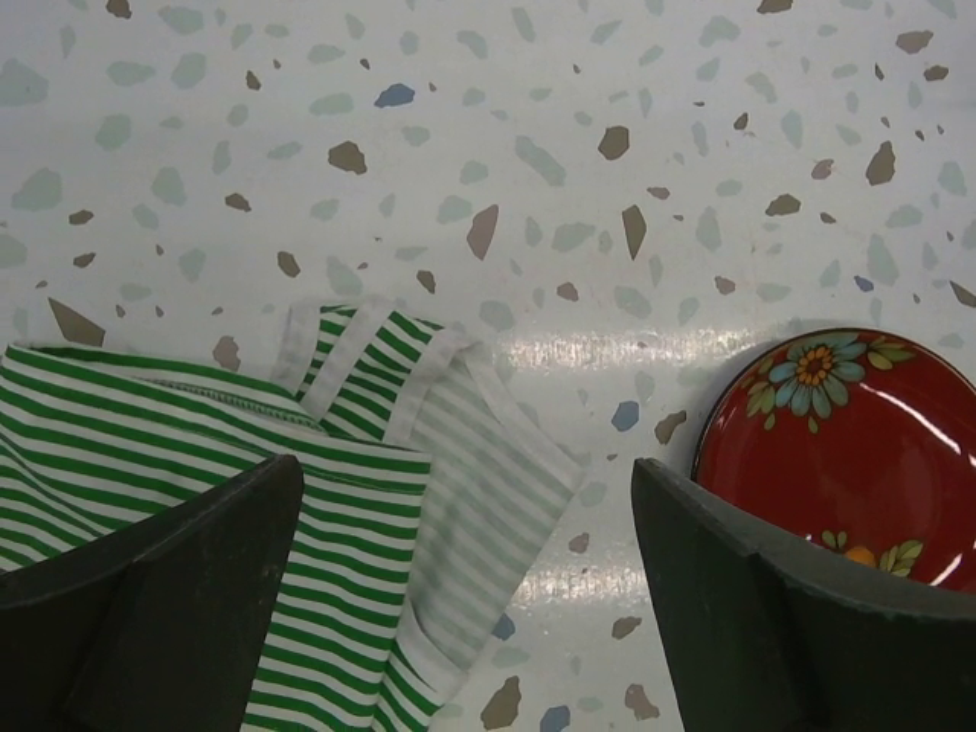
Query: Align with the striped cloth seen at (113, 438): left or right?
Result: left
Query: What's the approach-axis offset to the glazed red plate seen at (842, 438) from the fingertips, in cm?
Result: 8.4 cm
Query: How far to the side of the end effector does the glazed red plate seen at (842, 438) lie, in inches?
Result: 6.9 in to the right
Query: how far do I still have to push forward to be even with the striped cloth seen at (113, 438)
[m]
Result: 0.063 m
